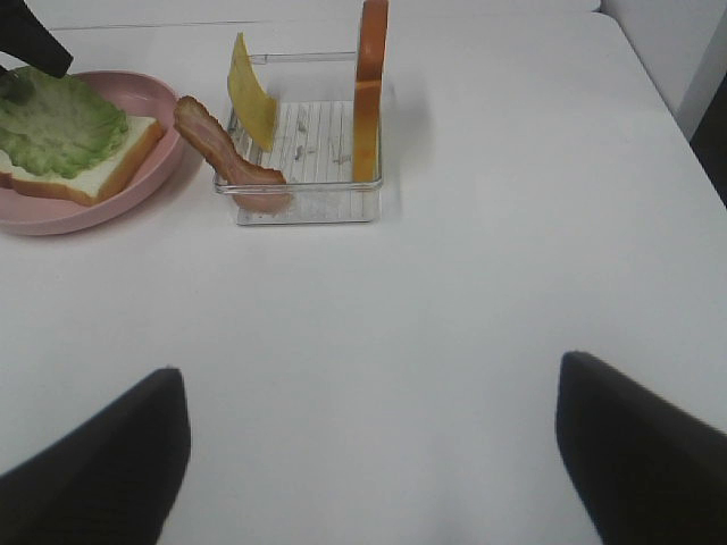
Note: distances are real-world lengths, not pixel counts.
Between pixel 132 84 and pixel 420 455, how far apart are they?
0.459 m

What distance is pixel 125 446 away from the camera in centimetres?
9.1

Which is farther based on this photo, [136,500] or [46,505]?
[136,500]

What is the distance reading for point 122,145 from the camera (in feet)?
1.687

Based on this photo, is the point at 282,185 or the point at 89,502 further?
the point at 282,185

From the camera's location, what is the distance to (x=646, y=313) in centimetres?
40.5

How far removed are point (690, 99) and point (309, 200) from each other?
37.1 centimetres

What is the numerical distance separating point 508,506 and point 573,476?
237mm

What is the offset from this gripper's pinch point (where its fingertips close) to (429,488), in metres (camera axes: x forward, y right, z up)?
(0.213, 0.039, -0.107)

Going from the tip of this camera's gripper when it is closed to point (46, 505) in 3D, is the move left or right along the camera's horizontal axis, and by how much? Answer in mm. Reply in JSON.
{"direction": "left", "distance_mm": 40}

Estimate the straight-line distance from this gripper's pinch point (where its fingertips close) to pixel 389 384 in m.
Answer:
0.264

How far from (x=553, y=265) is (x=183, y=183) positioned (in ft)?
1.072

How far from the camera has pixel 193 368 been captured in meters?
0.393

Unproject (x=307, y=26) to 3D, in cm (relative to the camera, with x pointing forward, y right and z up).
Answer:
(68.4, -6.7, 27.0)

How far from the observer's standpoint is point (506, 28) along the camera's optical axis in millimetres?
660

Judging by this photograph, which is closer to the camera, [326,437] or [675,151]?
[326,437]

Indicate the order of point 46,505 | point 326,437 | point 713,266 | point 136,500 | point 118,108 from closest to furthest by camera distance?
point 46,505
point 136,500
point 326,437
point 713,266
point 118,108

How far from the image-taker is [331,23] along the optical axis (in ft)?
2.256

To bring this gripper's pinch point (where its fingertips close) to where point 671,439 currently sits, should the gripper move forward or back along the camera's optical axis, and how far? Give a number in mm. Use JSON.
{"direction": "back", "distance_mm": 38}

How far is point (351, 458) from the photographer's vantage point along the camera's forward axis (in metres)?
0.347

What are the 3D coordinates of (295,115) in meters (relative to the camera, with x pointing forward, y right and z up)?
(0.574, -0.068, 0.138)

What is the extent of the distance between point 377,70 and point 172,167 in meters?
0.205

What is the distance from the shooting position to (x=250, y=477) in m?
0.343

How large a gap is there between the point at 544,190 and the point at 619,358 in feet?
0.539

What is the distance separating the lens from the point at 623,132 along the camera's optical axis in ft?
1.753

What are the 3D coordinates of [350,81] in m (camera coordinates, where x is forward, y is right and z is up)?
(0.573, -0.013, 0.172)

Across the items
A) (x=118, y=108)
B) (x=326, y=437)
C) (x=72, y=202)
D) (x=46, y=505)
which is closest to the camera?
(x=46, y=505)
